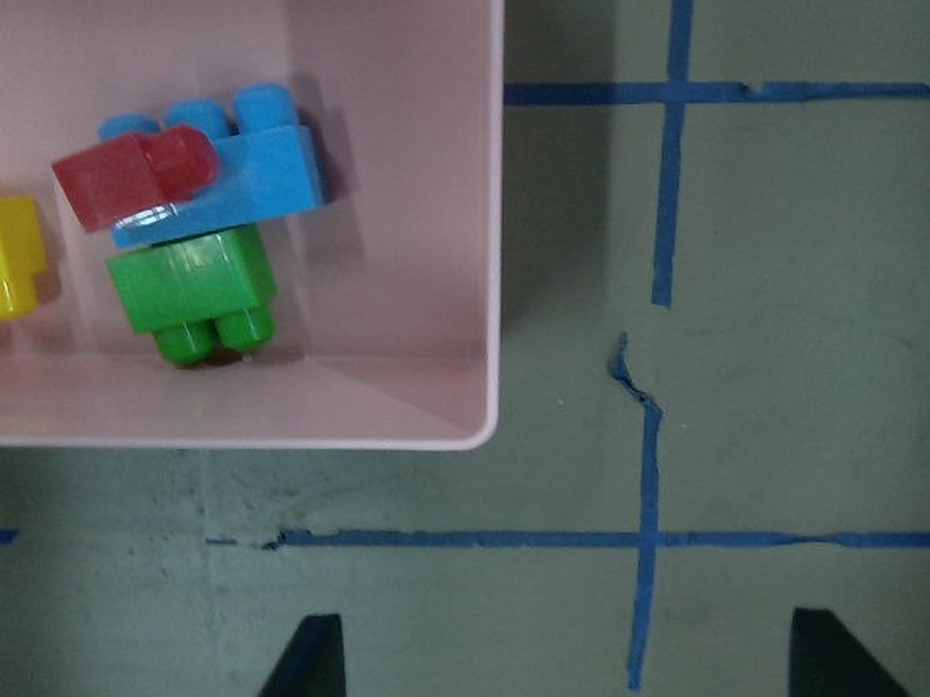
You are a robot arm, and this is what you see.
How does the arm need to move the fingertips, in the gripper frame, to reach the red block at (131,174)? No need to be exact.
The fingertips need to go 170 millimetres to the left, 120 millimetres up and 160 millimetres forward.
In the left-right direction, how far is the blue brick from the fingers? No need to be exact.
About 119 millimetres to the left.
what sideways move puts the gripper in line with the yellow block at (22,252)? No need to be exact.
That's 250 millimetres to the left.
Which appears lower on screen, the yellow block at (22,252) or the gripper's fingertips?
The gripper's fingertips are lower in the 2D image.
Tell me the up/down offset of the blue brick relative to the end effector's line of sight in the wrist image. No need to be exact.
Roughly 120 millimetres up.
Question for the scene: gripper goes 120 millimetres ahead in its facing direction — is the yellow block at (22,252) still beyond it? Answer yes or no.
yes
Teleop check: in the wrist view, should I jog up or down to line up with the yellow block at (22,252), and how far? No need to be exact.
90 millimetres up in the wrist view.
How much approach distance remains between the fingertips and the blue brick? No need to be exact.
Roughly 182 millimetres.
